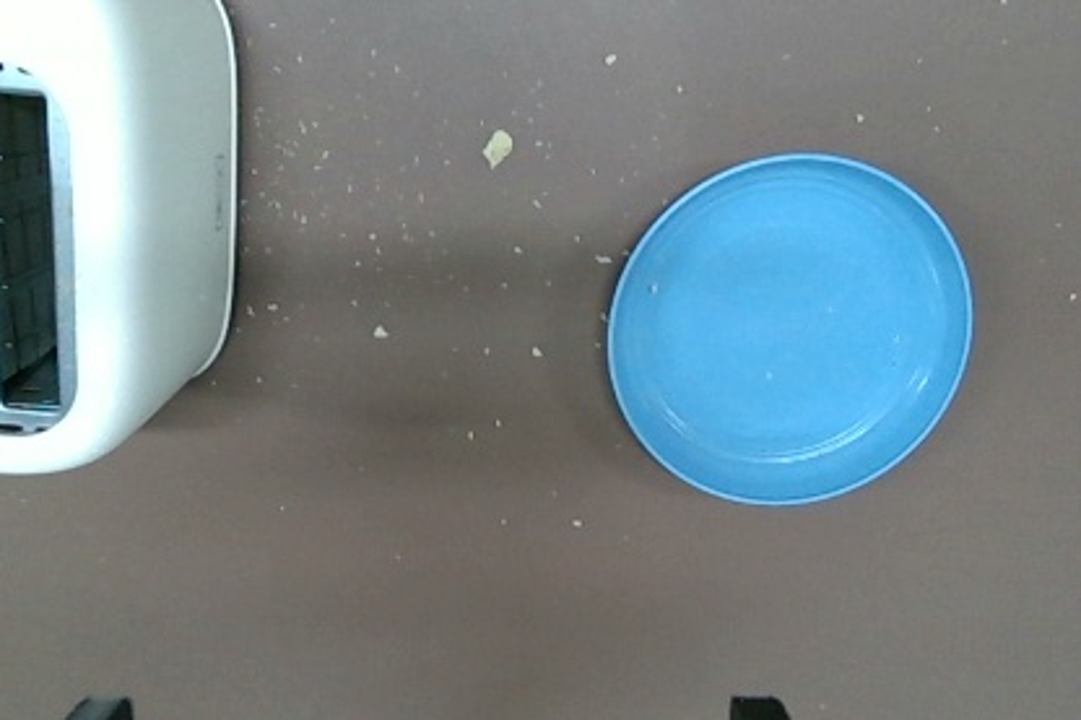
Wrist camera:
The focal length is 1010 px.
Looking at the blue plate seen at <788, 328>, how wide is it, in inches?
7.8 in
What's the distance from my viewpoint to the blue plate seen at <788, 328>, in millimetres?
564 mm
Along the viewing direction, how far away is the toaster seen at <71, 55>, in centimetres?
37.5 cm
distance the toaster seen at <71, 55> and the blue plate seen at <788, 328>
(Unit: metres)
0.387 m
